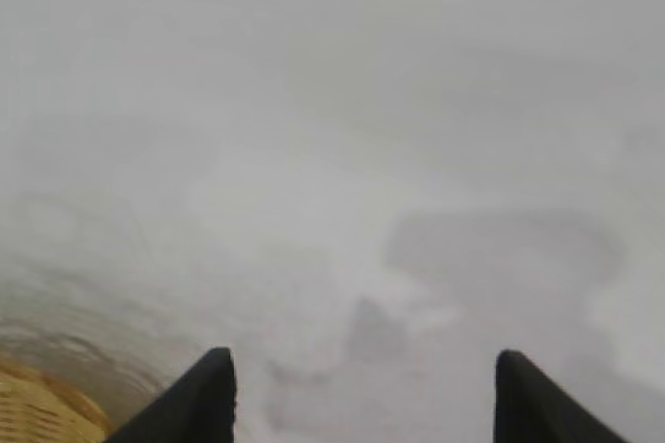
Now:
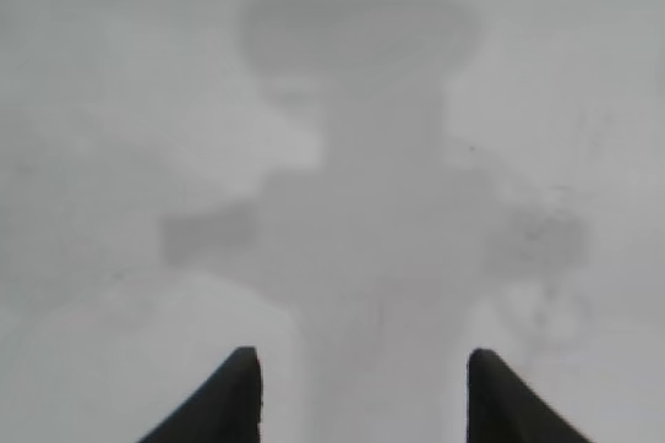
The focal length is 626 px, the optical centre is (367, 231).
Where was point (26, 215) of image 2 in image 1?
[392, 418]
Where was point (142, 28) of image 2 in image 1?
[554, 265]
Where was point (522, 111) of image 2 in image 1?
out of view
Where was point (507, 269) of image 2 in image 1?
out of view
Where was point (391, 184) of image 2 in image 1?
out of view
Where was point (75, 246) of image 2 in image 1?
out of view
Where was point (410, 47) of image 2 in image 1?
out of view
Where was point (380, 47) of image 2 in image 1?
out of view
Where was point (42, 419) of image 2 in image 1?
out of view
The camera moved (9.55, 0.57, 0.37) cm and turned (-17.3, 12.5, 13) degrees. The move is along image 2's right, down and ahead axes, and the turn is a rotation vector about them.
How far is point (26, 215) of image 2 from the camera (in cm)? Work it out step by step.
Same point in image 1: (392, 418)
Lens distortion: small
With the camera's turn undone = (392, 418) rotated by (17.3, -12.5, -13) degrees = (275, 231)
Disparity in x = 275 − 26 = 249 px
Pixels from centre = 275 − 367 = -92 px
Depth = (focal length × move right − pixels from centre × move ahead) ÷ disparity = (626 × 9.55 − (-92) × 0.37) ÷ 249 = (5978.3 − (-34.04)) ÷ 249 = 6012.34 ÷ 249 = 24.1 cm
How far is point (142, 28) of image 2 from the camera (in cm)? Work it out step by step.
Same point in image 1: (554, 265)
Lens distortion: small
With the camera's turn undone = (554, 265) rotated by (17.3, -12.5, -13) degrees = (398, 48)
Disparity in x = 398 − 142 = 256 px
Pixels from centre = 398 − 367 = 31 px
Depth = (focal length × move right − pixels from centre × move ahead) ÷ disparity = (626 × 9.55 − 31 × 0.37) ÷ 256 = (5978.3 − 11.47) ÷ 256 = 5966.83 ÷ 256 = 23.3 cm
